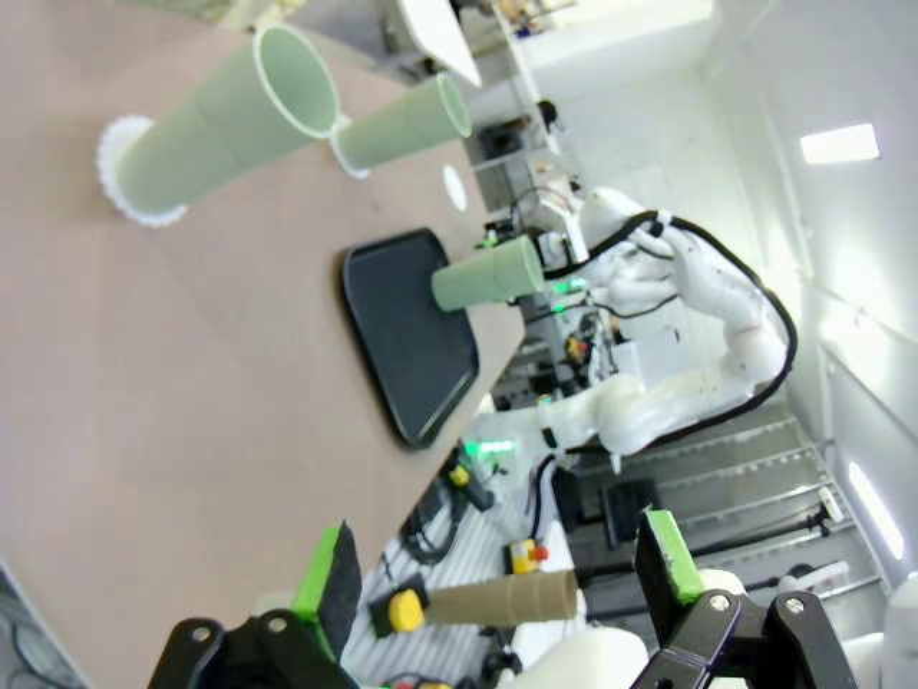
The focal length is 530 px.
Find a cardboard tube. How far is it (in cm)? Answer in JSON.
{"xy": [540, 596], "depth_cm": 76.1}
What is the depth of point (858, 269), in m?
2.87
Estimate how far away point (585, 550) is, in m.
3.65
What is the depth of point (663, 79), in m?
4.39
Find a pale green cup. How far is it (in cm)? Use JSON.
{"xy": [498, 273], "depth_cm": 76.5}
